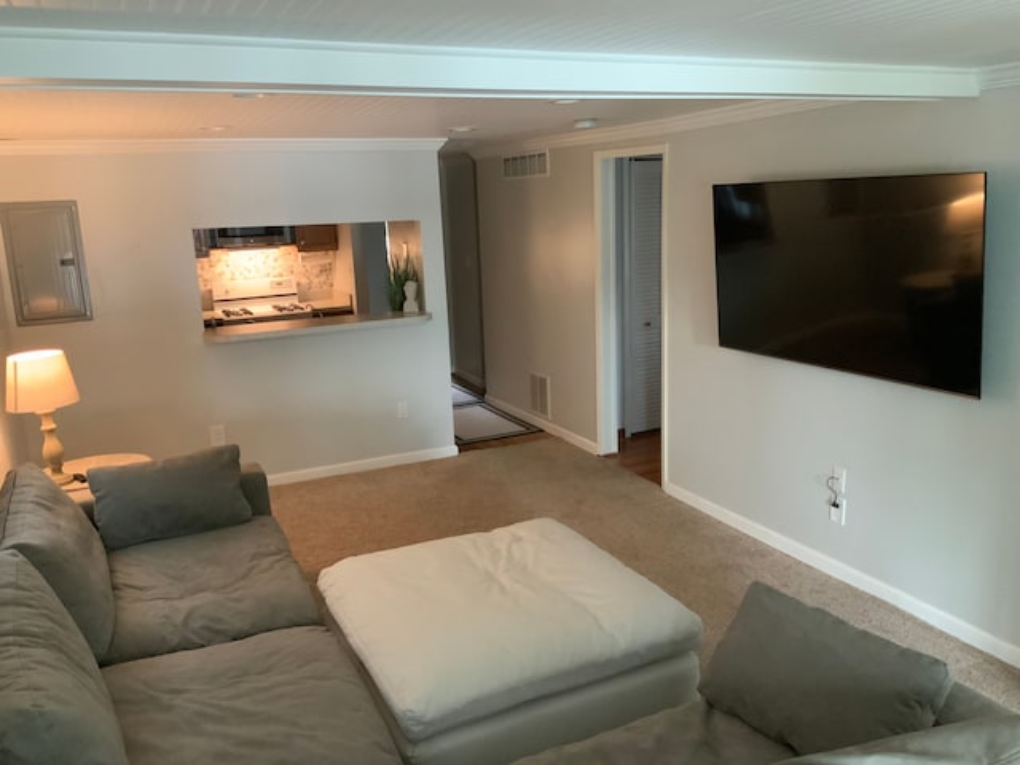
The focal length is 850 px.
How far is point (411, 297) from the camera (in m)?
5.70
